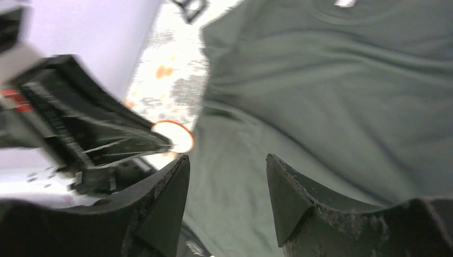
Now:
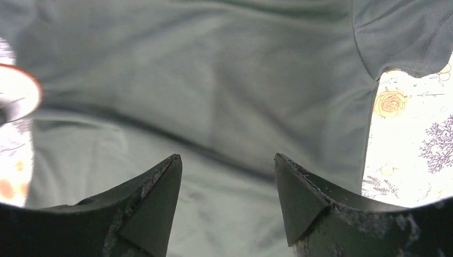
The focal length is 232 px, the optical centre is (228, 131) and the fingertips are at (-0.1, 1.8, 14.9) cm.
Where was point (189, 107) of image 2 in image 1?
[313, 122]
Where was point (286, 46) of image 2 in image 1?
[407, 93]
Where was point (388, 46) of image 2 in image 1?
out of view
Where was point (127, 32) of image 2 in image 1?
[285, 65]
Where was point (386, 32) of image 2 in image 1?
out of view
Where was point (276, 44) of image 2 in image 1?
[399, 90]
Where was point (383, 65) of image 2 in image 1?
out of view
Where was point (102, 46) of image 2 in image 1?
[265, 71]
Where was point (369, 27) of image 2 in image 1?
out of view
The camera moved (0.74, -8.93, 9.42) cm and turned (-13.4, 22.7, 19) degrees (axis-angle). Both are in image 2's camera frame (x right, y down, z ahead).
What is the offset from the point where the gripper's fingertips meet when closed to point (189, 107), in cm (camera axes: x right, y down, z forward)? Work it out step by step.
In image 1: (313, 122)
Lens distortion: small
Corrected for the turn = (313, 122) rotated by (13.4, -22.7, -19) degrees = (204, 56)
Shift in y = 56 - 107 = -51 px
Pixels from centre = 56 - 131 = -75 px
Depth = (focal length * move down - pixels from centre * move ahead) / shift = (232 * (-8.93) - (-75) * 9.42) / (-51) = (-2071.76 - (-706.5)) / (-51) = -1365.26 / (-51) = 26.8 cm
Right of the camera = (x - centre x) * depth / focal length = (189 - 228) * 26.8 / 232 = -4.5 cm
Down from the camera = (y - centre y) * depth / focal length = (107 - 131) * 26.8 / 232 = -2.8 cm
From the fingertips = (right, down, depth) - fingertips = (-4.5, -2.8, 26.8) - (-0.1, 1.8, 14.9) = (-4.4, -4.6, 11.9) cm
Between the fingers? no
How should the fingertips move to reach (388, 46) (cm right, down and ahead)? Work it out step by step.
In image 1: out of view, so can't triangulate
Depth: about 21.0 cm
Right of the camera: about 14.7 cm
Down from the camera: about -7.8 cm
From the fingertips = (right, down, depth) - fingertips = (14.7, -7.8, 21.0) - (-0.1, 1.8, 14.9) = (14.8, -9.6, 6.1) cm
Between the fingers? no
